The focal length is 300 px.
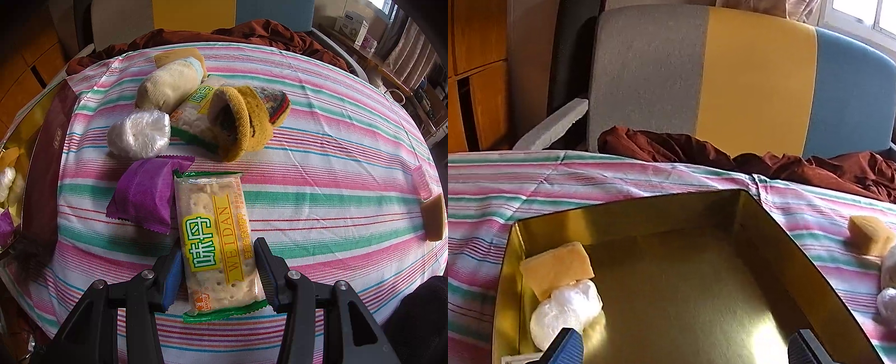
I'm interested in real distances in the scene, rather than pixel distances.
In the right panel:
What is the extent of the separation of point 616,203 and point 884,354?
0.330 metres

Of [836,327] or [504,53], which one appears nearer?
[836,327]

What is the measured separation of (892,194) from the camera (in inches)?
25.84

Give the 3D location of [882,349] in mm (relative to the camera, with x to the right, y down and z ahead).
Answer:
(215, 156, 214)

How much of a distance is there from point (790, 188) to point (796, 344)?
421mm

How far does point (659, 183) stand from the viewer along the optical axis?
46.8 centimetres

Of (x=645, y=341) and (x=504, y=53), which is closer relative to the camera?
(x=645, y=341)

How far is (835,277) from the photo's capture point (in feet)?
1.010

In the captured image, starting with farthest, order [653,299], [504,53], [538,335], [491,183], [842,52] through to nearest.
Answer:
[504,53] → [842,52] → [491,183] → [653,299] → [538,335]

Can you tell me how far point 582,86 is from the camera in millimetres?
1068

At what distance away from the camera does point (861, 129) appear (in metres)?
0.945

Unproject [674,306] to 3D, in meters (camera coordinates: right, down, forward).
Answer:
(0.002, 0.116, 0.266)

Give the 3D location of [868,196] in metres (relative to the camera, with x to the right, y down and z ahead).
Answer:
(0.394, 0.009, 0.520)

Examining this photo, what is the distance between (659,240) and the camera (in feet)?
1.145

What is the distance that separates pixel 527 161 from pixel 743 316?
0.475 m

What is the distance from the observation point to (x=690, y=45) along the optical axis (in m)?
0.936

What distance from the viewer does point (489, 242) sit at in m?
0.336

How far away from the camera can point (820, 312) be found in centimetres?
23.6

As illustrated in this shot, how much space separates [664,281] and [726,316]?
0.074m

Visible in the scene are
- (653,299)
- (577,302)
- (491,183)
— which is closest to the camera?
(577,302)

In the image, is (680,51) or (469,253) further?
(680,51)

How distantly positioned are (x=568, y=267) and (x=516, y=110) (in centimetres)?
129.9

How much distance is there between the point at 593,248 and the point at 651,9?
35.57 inches
